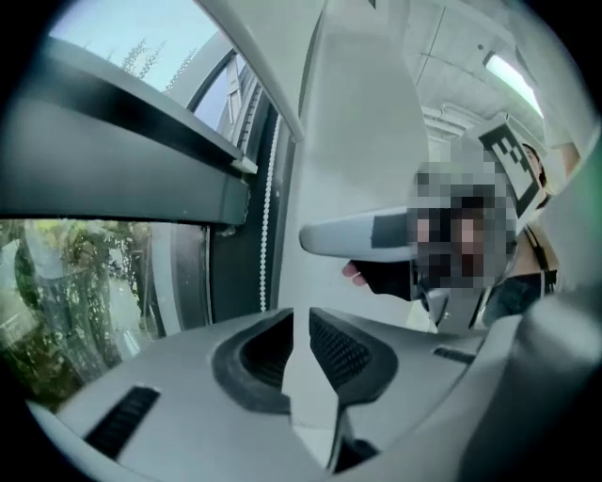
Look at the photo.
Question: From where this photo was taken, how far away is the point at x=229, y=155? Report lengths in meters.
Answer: 0.138 meters

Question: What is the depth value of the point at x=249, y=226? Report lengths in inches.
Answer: 8.3 inches

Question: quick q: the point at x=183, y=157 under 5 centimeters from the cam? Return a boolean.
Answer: false

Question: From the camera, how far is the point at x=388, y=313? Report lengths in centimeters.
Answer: 20.1 centimeters

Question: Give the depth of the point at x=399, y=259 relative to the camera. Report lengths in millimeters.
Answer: 72 millimeters

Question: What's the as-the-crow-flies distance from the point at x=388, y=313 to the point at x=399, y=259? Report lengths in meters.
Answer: 0.194 meters

